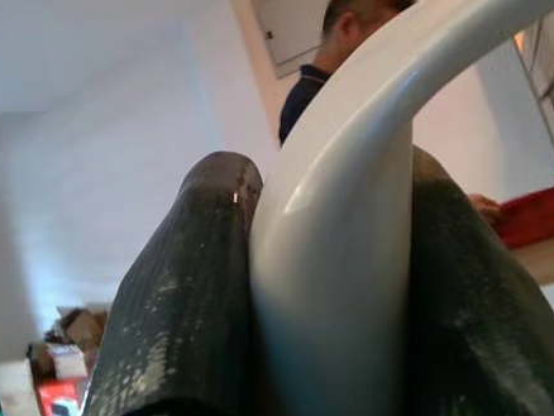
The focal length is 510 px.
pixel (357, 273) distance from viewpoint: 60 mm.
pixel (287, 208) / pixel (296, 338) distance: 16 mm.
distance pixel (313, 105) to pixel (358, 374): 40 mm.
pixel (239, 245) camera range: 67 mm.
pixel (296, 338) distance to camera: 62 mm.
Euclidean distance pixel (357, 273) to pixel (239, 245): 16 mm.
